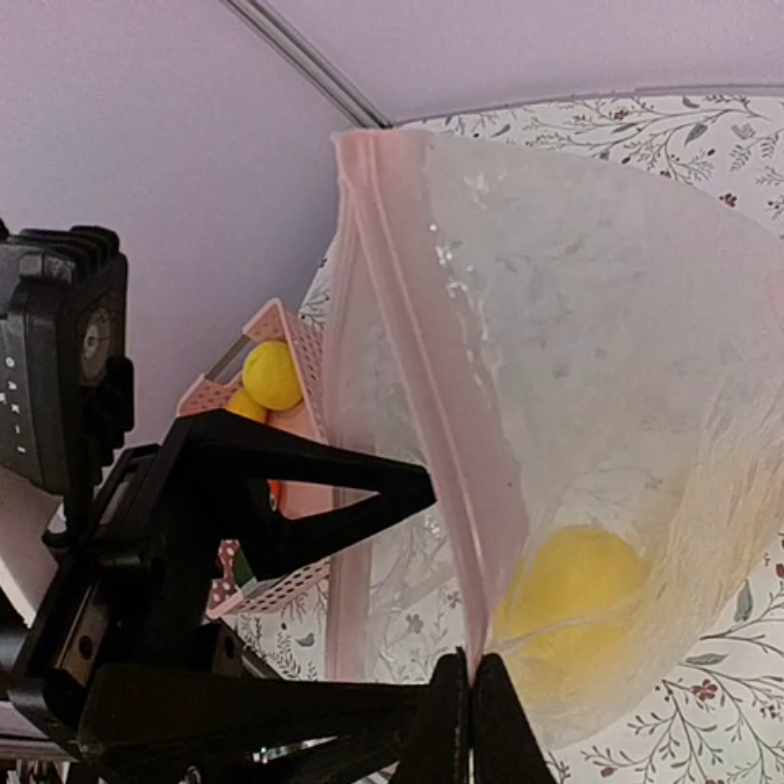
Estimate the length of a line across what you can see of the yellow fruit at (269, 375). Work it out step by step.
Real span ≈ 7.6 cm
Endpoints: (260, 345), (280, 411)
Span in the image = sqrt((280 - 260)^2 + (411 - 345)^2) = 69 px
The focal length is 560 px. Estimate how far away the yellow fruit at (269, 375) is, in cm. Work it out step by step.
Distance = focal length * real span / span in the image = 560 * 7.6 / 69 = 61.7 cm
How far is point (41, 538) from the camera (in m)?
0.108
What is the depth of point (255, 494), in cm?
17.3
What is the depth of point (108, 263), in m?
0.101
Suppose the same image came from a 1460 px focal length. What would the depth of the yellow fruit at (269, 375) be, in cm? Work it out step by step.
Distance = focal length * real span / span in the image = 1460 * 7.6 / 69 = 160.8 cm
